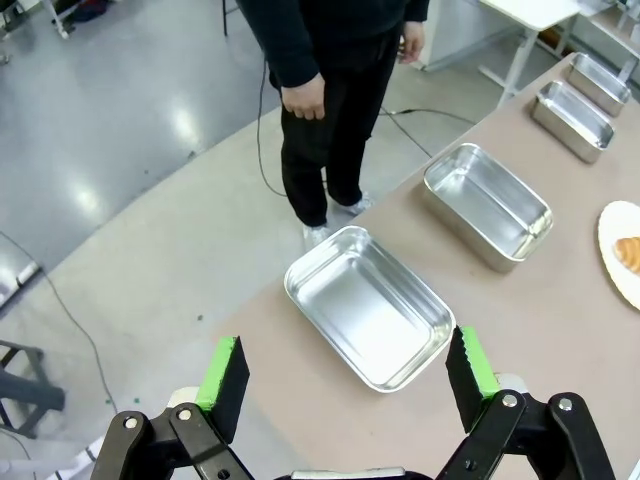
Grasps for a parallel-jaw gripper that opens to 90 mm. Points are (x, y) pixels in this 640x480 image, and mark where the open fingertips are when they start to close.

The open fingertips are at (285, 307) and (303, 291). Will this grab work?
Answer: No

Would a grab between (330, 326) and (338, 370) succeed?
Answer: No

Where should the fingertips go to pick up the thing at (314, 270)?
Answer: [[321, 352], [340, 336]]

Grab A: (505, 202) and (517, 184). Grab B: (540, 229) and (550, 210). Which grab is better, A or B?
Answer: A

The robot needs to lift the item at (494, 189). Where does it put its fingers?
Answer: [[520, 230], [547, 255]]

